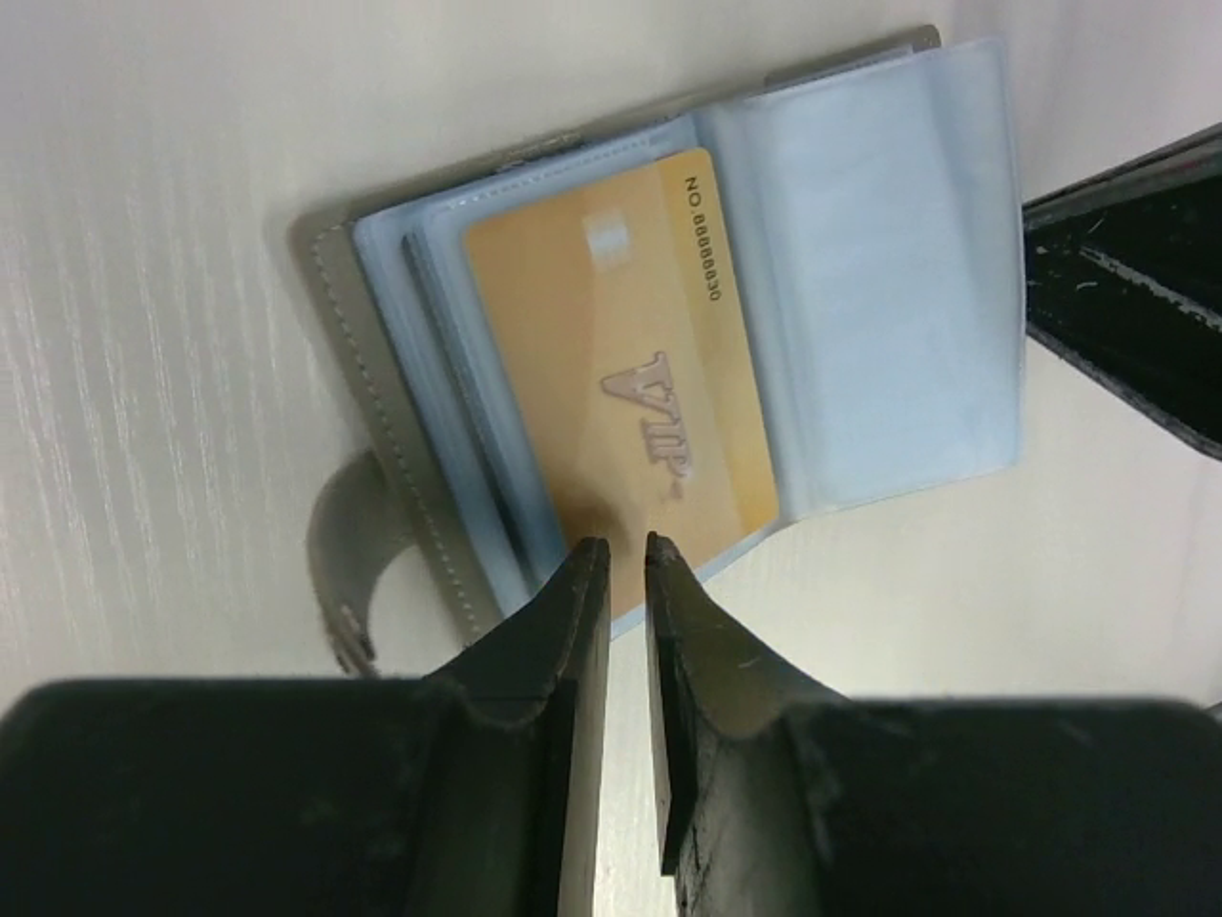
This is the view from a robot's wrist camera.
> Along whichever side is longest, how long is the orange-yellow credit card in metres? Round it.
0.08
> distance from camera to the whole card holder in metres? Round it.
0.15
